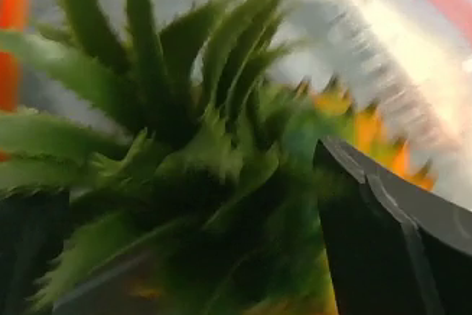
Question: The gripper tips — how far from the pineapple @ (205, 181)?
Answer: The gap is 0.4 inches.

